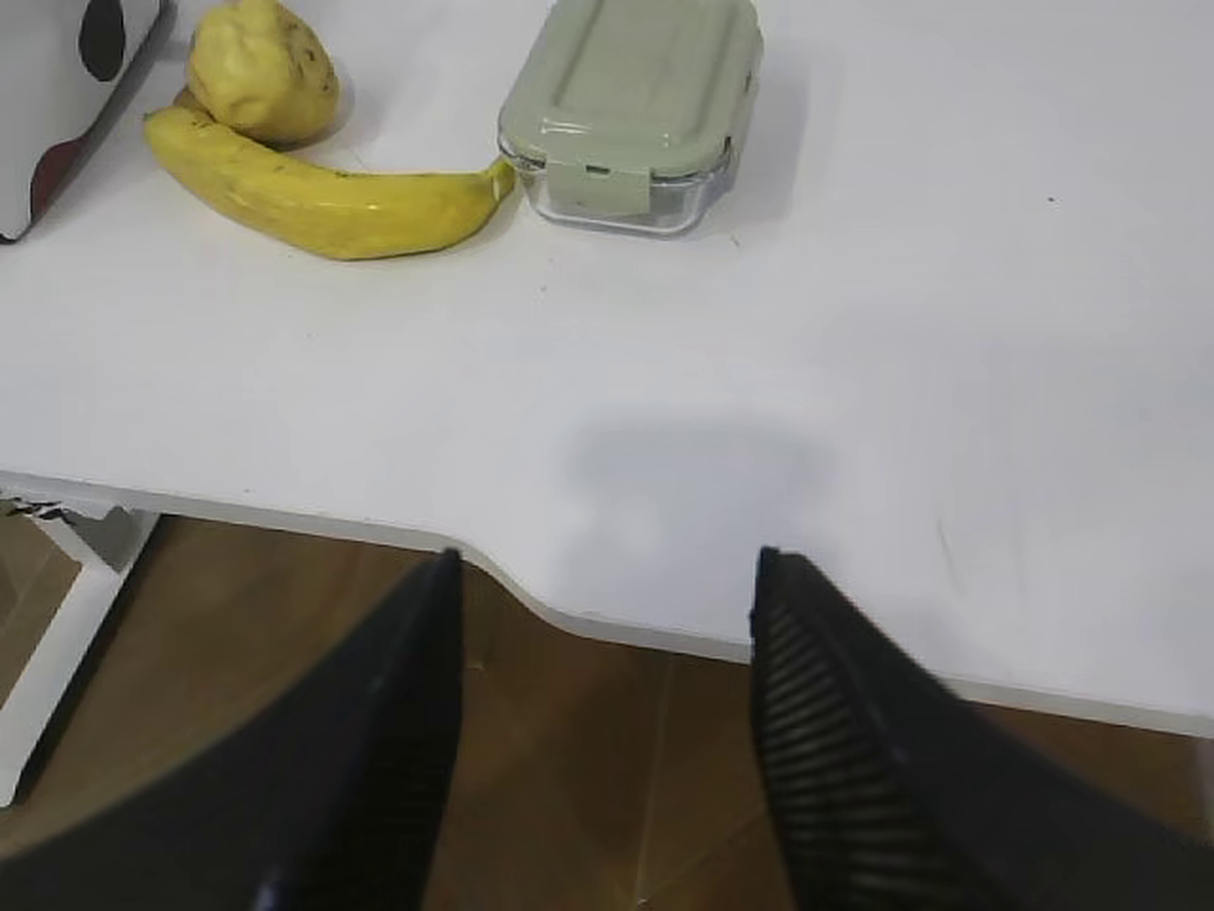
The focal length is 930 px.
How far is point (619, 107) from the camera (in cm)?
41.1
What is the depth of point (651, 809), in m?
1.033
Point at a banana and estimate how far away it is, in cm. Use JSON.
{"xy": [334, 213], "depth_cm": 41.7}
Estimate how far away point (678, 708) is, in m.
1.098
